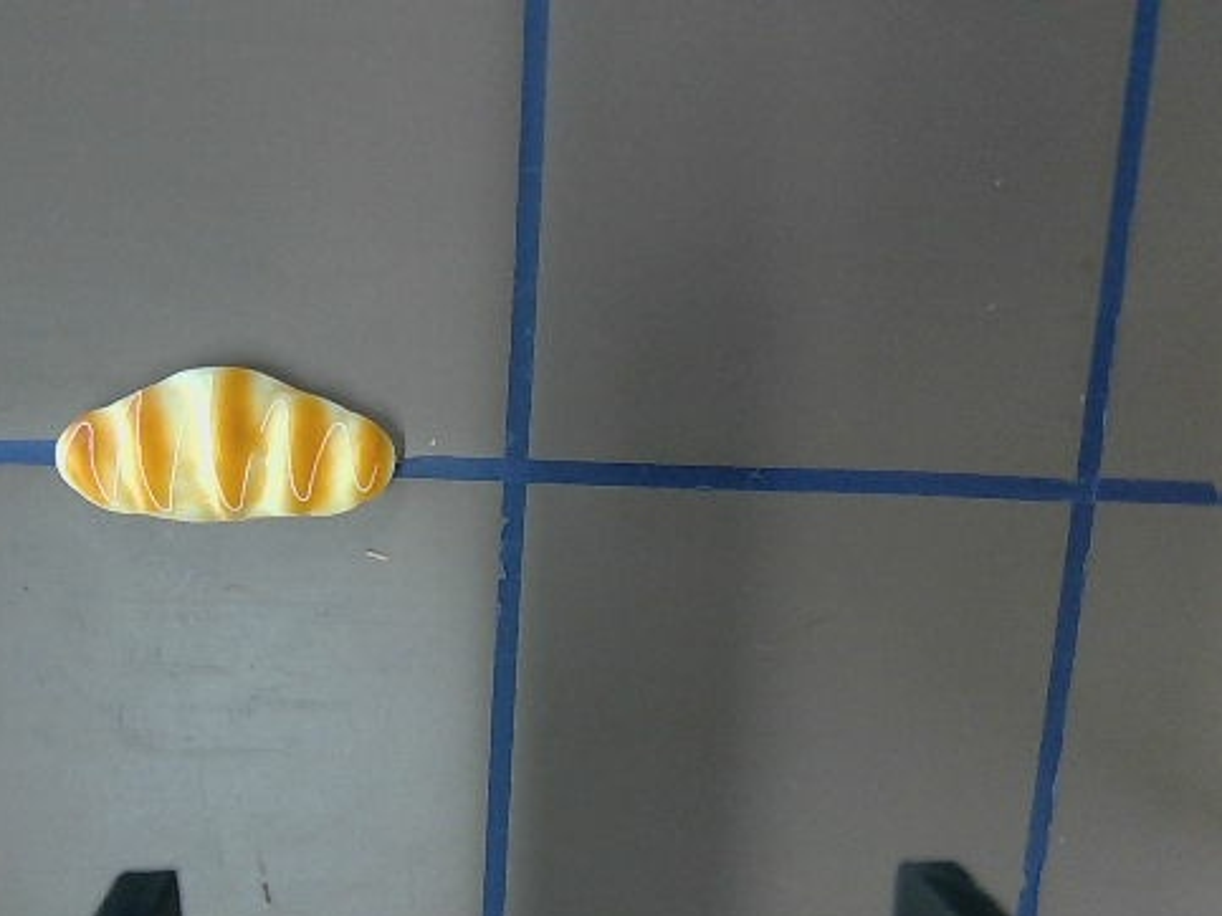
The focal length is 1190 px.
Teleop here, how wide is the toy bread roll so I can set the jaws (metres)?
Answer:
0.063 meters
longest dimension the toy bread roll
Use metres.
Answer:
0.139 meters
For this image, determine the depth of the toy bread roll. Use metres.
Answer:
0.488 meters
